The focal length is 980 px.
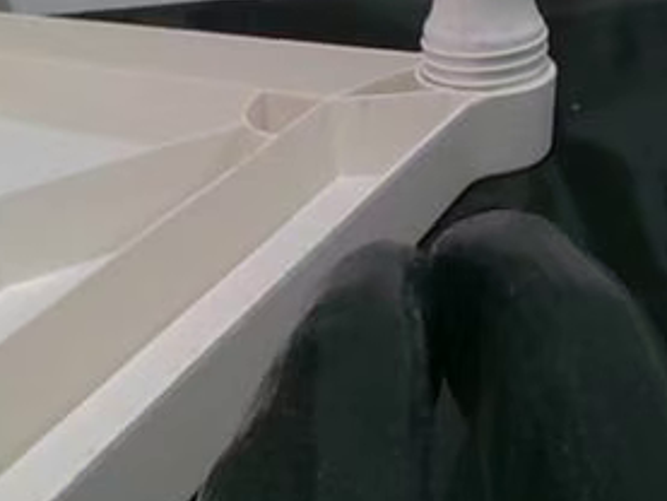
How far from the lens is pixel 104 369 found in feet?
0.797

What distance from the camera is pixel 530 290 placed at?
0.077m

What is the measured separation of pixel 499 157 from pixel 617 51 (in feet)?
0.442

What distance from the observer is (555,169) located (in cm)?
35.9

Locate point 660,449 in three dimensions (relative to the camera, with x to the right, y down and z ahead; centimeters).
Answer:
(2.1, 1.3, 6.2)

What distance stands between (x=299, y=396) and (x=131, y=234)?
0.268 meters

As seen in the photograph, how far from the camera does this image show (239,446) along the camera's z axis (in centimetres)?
7.1

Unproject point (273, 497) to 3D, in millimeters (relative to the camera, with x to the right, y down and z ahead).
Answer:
(-4, 16, 63)

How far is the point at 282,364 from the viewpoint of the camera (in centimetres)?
7.6

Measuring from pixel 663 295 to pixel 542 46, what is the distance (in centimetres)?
11.0

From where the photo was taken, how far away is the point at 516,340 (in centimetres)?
7.3

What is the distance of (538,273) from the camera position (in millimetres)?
79

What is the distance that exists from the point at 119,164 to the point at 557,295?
26.7 cm

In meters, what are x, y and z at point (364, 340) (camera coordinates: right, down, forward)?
(0.002, 0.007, 0.074)

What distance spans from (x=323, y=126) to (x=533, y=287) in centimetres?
25.9

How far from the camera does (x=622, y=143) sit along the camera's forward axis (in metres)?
0.367

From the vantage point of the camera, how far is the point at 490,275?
8.1 cm
